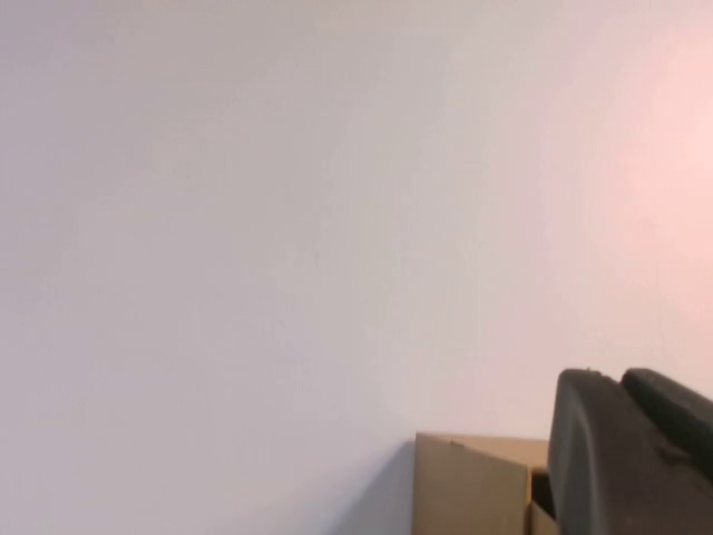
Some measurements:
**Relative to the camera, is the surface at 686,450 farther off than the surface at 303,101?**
no

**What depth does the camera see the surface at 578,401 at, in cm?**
about 10.2 cm

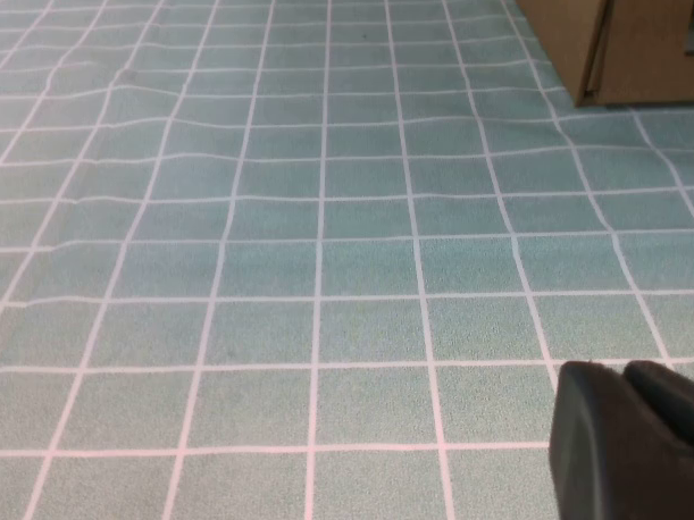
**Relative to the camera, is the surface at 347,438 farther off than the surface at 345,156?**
no

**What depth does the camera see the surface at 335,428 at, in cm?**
about 25.5 cm

